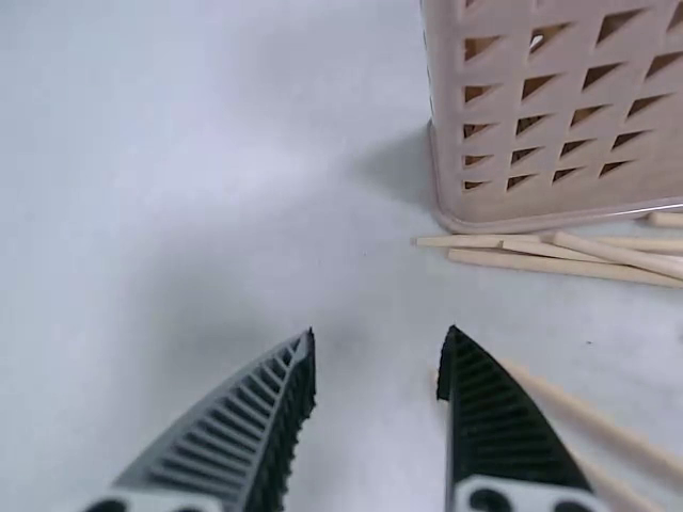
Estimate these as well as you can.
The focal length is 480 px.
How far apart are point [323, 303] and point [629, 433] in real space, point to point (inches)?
4.6 in
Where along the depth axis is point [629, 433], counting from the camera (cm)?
15.5 cm
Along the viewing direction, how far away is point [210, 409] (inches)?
3.8 in
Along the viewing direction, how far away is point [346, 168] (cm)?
23.0 cm
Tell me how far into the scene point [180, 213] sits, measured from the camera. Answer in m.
0.241 m
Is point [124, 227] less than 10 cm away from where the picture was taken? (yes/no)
No
